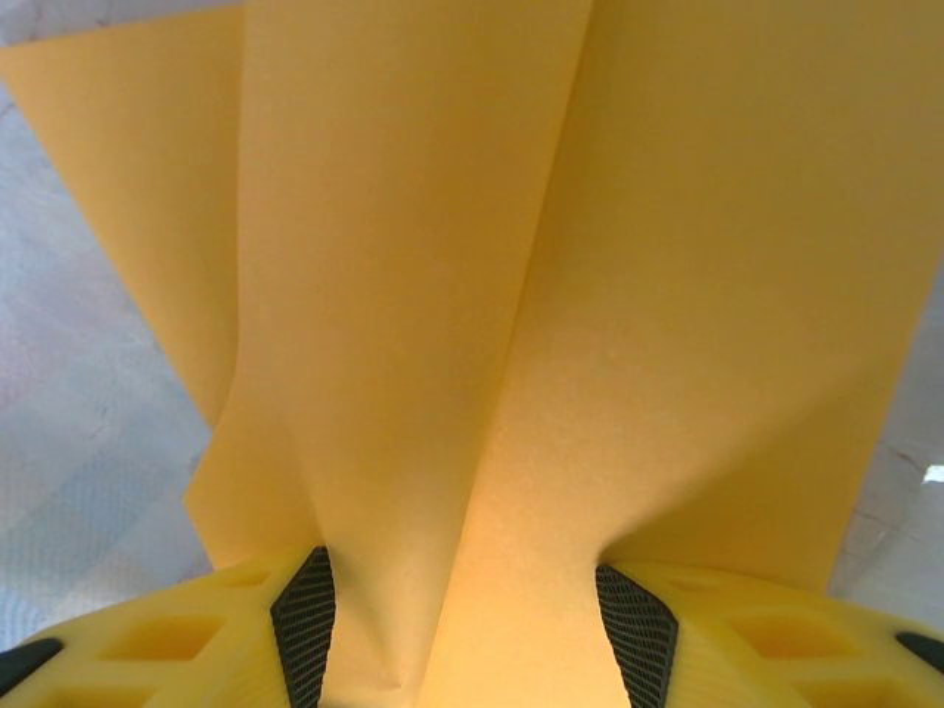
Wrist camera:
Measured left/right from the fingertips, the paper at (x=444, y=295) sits 0.4 centimetres left.
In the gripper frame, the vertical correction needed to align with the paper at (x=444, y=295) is 5.1 centimetres up.
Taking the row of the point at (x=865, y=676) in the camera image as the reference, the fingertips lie above it.
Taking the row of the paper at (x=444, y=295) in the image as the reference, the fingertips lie below it.
